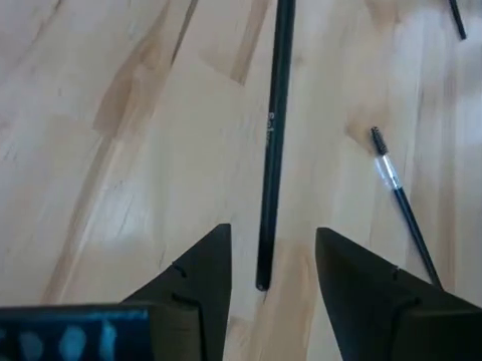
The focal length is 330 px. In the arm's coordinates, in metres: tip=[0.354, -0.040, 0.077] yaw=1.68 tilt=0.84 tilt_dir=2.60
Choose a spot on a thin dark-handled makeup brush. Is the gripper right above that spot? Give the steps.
Thin dark-handled makeup brush: pixel (379, 140)
Going straight down, the gripper lands at: (196, 252)
Gap right in the picture ≈ 0.148 m
Gap up in the picture ≈ 0.091 m
Picture right, in the arm's axes = (cos(yaw), sin(yaw)) = (cos(1.68), sin(1.68)) = (-0.109, 0.994)
Picture up, in the arm's axes = (-sin(yaw), cos(yaw)) = (-0.994, -0.109)
Move = gap right · picture right + gap up · picture up = 0.148 · (-0.109, 0.994) + 0.091 · (-0.994, -0.109) = (-0.107, 0.137) m
Target = tip + move = (0.354, -0.040) + (-0.107, 0.137) = (0.247, 0.097) m
Length of the move = √((-0.107)² + 0.137²) = 0.174 m
Lined up (within 0.02 m)? 0.174 ≥ 0.02, so no
